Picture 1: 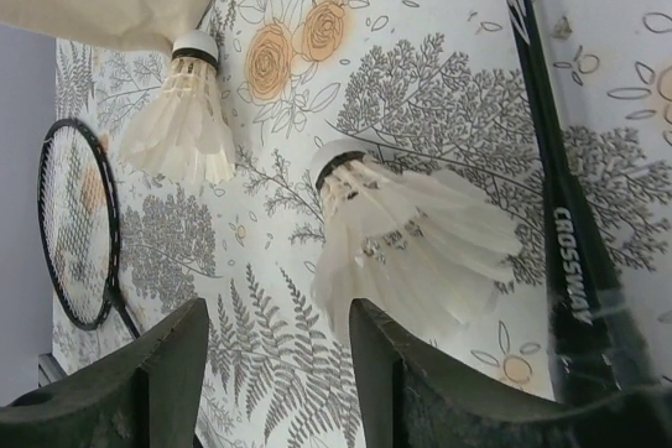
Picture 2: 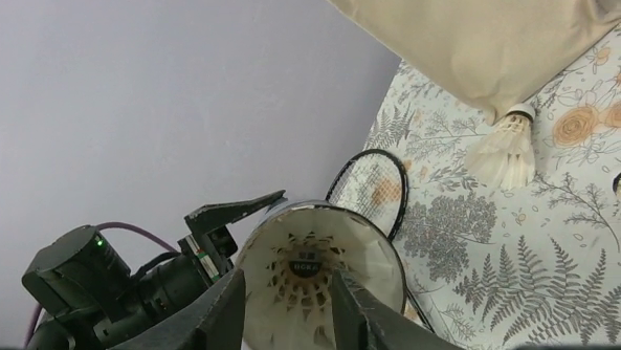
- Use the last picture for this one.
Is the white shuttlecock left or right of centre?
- right
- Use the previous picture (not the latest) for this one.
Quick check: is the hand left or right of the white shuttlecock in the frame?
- right
